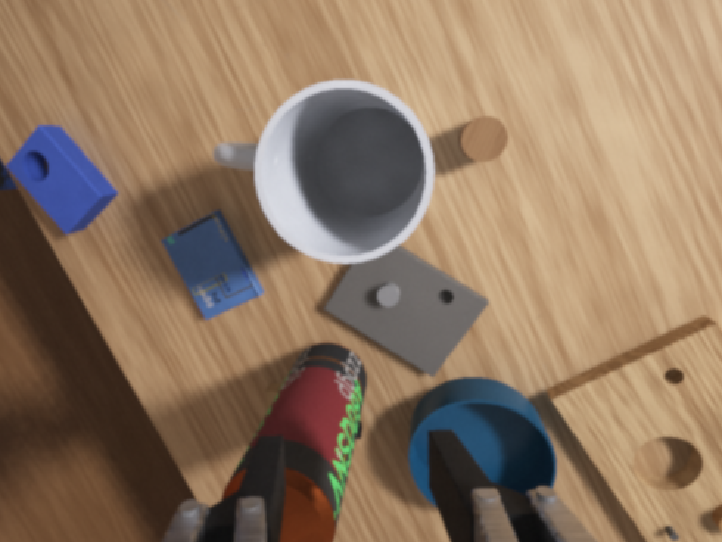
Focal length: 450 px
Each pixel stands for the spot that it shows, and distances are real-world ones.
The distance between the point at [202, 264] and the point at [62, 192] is 0.108 metres.
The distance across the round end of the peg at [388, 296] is 0.014 metres.
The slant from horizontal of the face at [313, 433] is 90°.
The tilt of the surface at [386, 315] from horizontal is 0°.
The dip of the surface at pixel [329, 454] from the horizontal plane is 90°.
